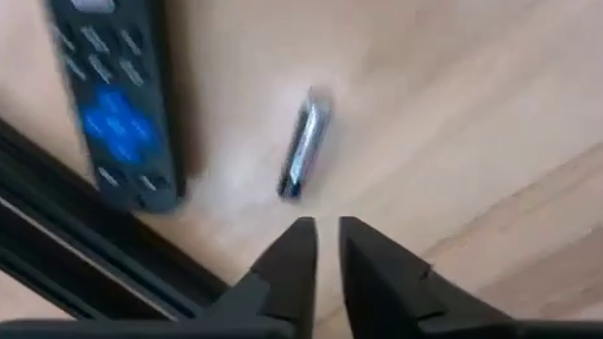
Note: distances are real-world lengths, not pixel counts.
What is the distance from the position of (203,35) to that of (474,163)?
0.367ft

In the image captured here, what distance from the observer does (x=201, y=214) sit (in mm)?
201

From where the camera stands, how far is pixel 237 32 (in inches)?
5.91

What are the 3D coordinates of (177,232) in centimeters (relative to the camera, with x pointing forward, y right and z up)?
(21.1, -6.2, -3.2)

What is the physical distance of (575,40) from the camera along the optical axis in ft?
0.429

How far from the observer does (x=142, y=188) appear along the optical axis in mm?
176

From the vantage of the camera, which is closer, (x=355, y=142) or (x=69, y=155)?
(x=355, y=142)

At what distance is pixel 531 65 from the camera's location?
0.137 m

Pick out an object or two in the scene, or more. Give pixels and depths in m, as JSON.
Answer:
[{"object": "black remote", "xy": [111, 83], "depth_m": 0.150}]

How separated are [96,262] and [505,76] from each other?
0.204 meters

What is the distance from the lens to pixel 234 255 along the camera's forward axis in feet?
0.692

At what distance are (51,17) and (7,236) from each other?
133mm

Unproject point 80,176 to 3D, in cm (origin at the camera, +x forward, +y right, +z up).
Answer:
(20.3, -10.8, -0.3)

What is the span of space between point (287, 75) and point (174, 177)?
0.063 meters

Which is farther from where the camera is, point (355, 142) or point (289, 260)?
point (355, 142)

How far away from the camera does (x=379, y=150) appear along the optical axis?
16.4 cm

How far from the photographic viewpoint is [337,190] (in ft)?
0.584

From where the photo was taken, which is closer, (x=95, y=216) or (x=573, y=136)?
(x=573, y=136)
